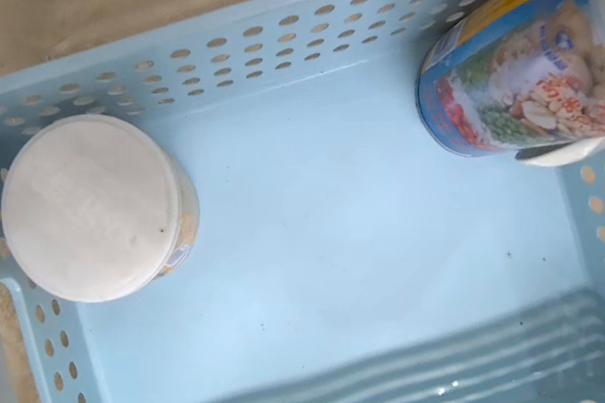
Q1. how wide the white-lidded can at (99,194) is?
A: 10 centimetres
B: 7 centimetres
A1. B

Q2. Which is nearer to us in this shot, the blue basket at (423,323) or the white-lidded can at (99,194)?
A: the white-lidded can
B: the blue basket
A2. A

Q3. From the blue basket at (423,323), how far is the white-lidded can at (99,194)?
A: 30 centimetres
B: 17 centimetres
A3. B

